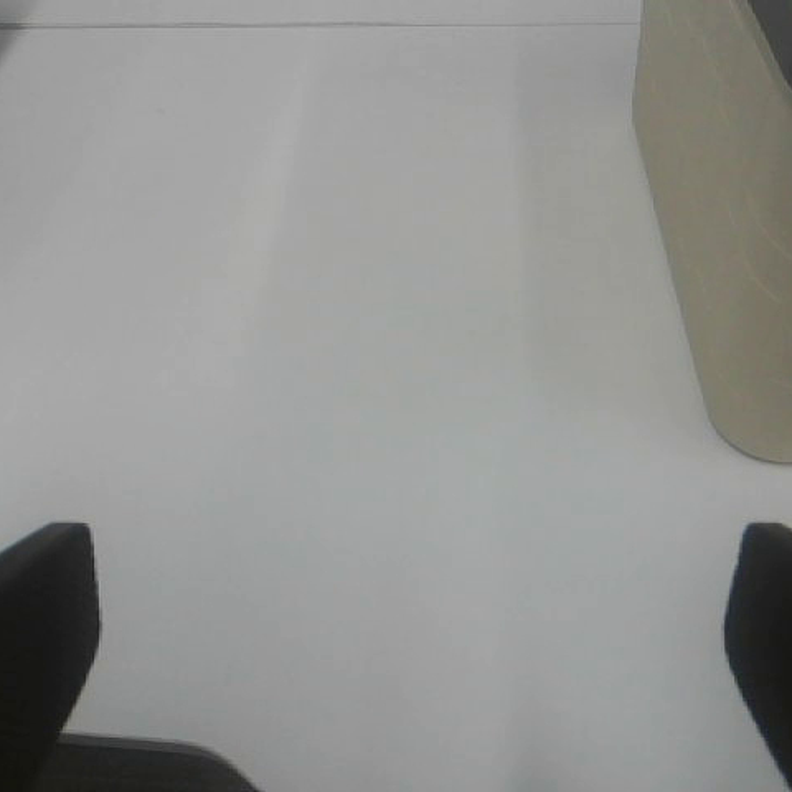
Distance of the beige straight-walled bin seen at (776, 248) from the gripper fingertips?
Approximately 25.3 centimetres.
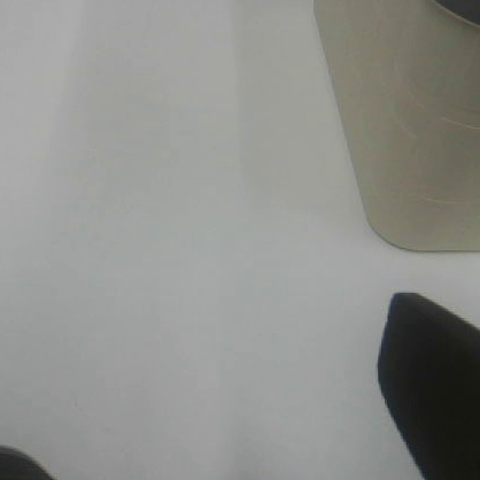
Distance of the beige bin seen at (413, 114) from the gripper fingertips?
Approximately 25.5 centimetres.
